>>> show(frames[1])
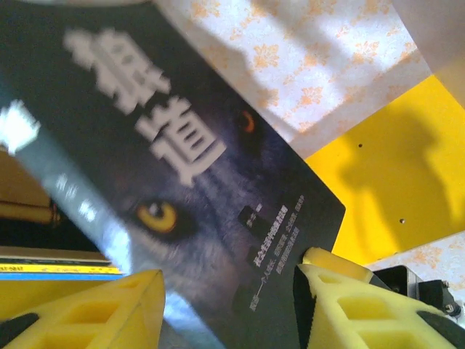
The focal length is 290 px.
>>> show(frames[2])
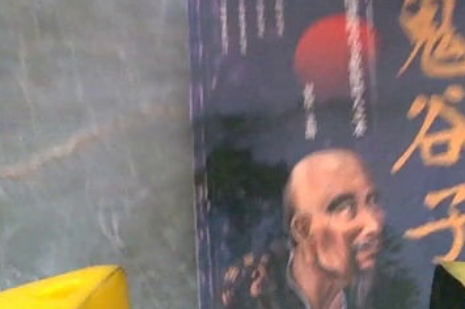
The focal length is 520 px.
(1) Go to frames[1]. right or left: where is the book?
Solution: left
